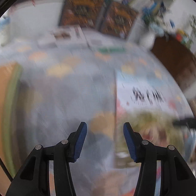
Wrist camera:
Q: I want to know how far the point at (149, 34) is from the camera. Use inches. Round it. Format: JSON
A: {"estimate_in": 17}
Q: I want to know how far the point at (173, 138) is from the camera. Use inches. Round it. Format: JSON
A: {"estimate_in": 7}
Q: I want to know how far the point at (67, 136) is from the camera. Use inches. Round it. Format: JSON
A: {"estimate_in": 5}
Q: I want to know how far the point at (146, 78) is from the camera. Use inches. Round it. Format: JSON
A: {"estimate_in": 11}
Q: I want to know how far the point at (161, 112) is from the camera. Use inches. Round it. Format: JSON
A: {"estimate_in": 8}
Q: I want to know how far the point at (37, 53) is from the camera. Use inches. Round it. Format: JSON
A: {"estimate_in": 8}
